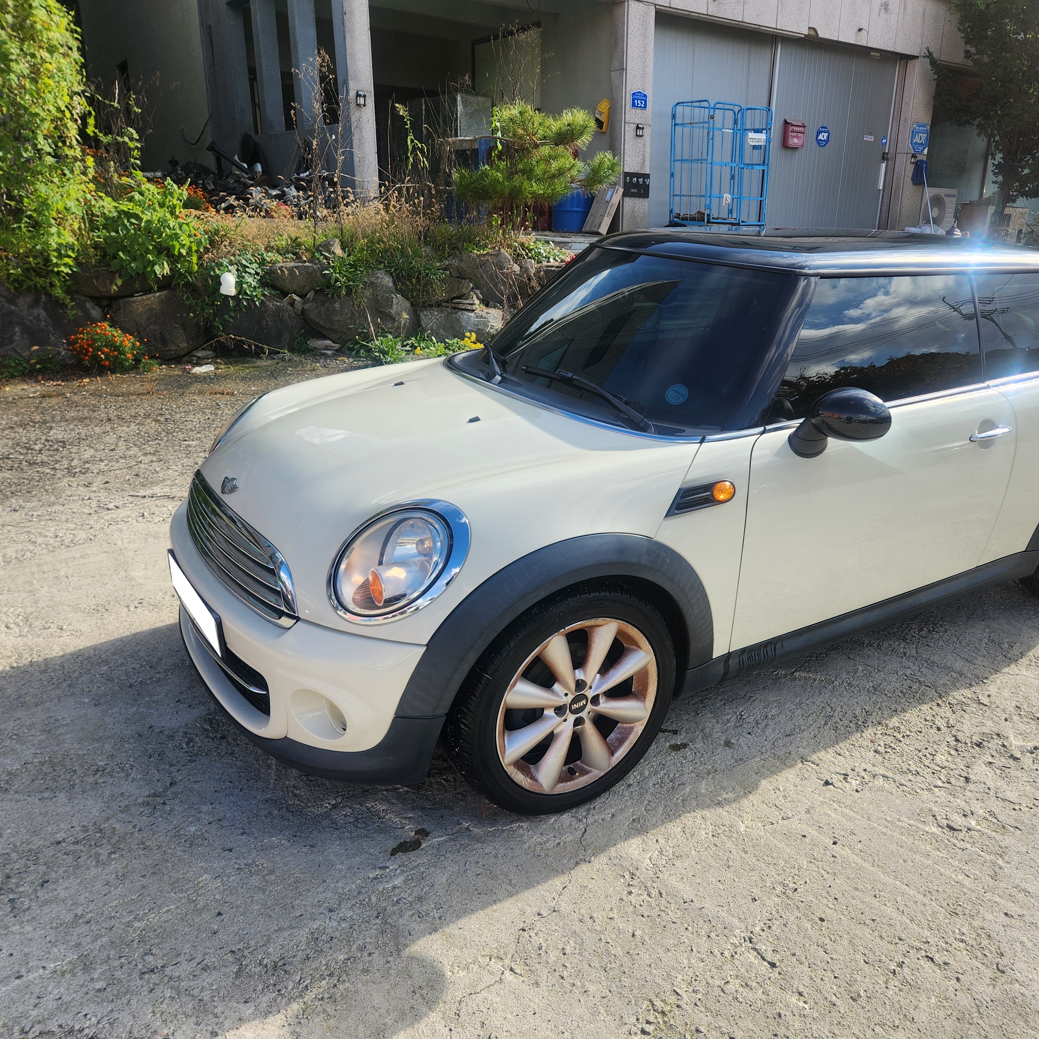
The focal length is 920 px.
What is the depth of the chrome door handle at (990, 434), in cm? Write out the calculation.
Edges: (969, 440), (1012, 428)
True size ~ 14.7 cm
Size in pixels = sqrt((1012 - 969)**2 + (440 - 428)**2) = 45 px
Distance = focal length * true size / size in pixels = 920 * 14.7 / 45 = 300.5 cm
